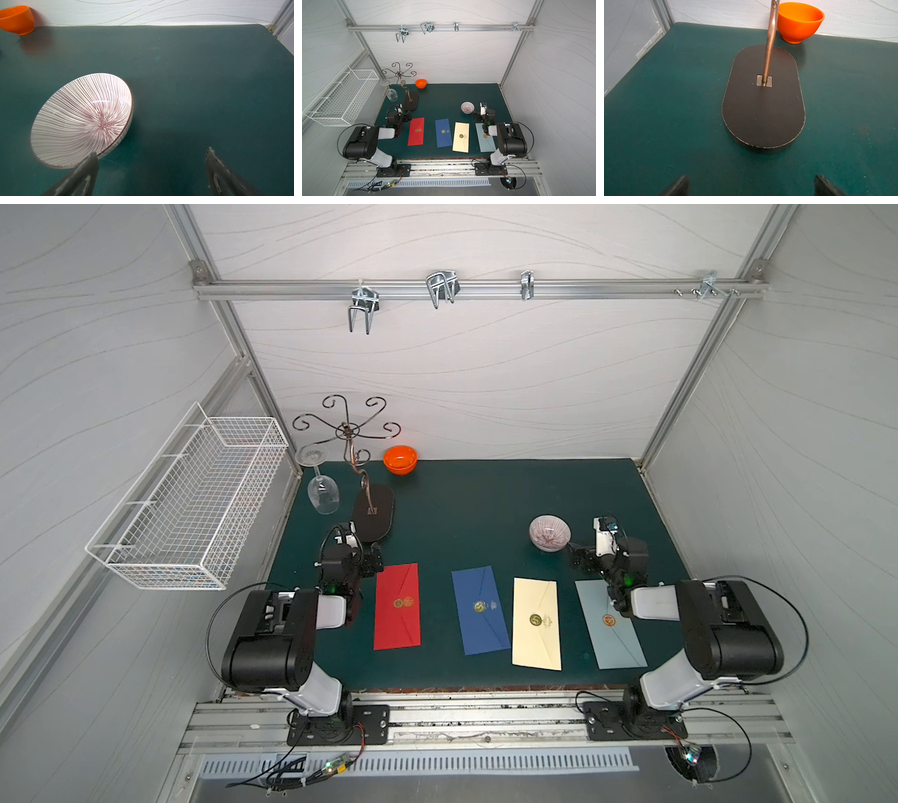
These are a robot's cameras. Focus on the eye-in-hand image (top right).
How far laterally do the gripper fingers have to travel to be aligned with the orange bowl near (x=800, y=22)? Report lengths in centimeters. 9.8 centimeters to the right
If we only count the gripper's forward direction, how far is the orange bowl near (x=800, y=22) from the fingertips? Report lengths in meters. 0.252 meters
